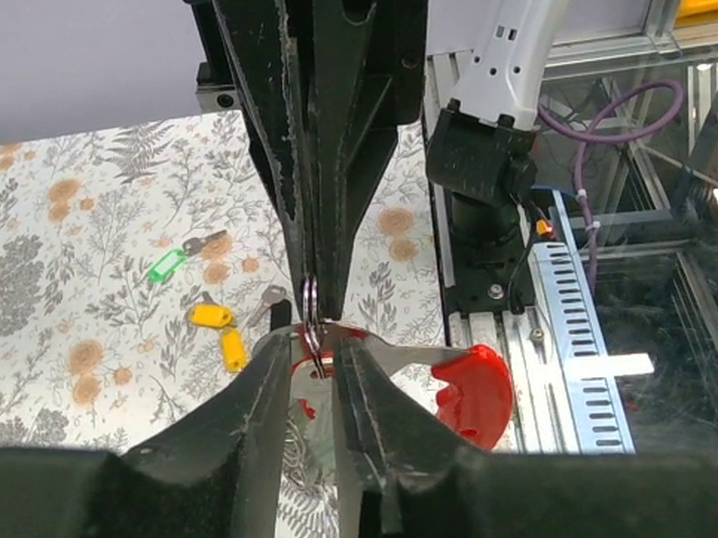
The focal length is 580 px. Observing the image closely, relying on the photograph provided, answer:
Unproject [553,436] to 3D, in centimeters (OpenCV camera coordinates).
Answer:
(15.5, 13.4, 47.0)

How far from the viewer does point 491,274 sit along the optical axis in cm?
55.9

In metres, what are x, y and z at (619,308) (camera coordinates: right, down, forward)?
(0.232, 0.035, 0.531)

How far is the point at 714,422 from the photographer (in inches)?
18.08

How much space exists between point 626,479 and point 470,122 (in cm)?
47.3

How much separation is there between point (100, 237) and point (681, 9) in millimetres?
774

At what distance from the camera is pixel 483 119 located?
0.476 metres

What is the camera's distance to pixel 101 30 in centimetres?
75.1

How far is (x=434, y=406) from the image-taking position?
49.9 cm

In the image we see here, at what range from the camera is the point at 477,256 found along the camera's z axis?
572mm

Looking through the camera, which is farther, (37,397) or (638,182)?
(638,182)

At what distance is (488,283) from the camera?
0.555 meters

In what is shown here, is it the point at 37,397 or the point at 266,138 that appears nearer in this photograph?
the point at 266,138

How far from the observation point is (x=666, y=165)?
62.7 cm

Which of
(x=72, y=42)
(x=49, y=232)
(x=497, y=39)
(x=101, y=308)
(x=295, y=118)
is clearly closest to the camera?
(x=295, y=118)

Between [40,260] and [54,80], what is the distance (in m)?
0.299

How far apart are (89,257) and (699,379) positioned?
2.064 feet

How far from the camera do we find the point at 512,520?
0.031 meters

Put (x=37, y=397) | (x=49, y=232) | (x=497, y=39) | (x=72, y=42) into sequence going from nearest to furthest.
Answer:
1. (x=497, y=39)
2. (x=37, y=397)
3. (x=49, y=232)
4. (x=72, y=42)

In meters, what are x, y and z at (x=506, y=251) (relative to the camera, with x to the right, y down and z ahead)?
(0.142, -0.016, 0.570)

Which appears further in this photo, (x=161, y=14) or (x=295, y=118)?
(x=161, y=14)

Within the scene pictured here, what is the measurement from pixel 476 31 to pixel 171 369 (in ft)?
1.879

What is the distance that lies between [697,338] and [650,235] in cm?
11.5
